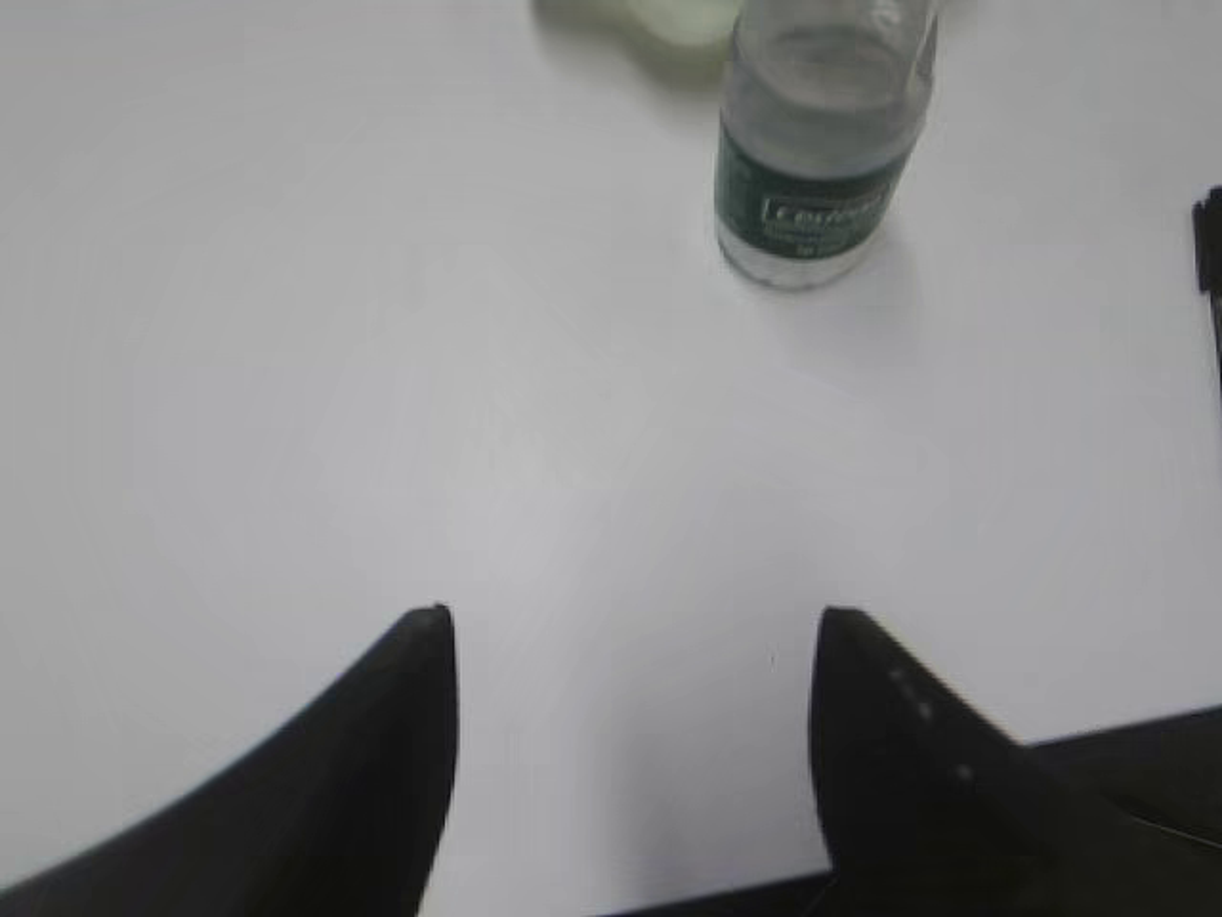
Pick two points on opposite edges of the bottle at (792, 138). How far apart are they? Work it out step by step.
True span ≈ 5.8 cm
Opposite edges: (722, 133), (912, 148)
Span in pixels = √((912 - 722)² + (148 - 133)²) = 191 px
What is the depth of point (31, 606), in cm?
32.9
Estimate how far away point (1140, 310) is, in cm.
34.9
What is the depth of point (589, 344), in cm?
35.3
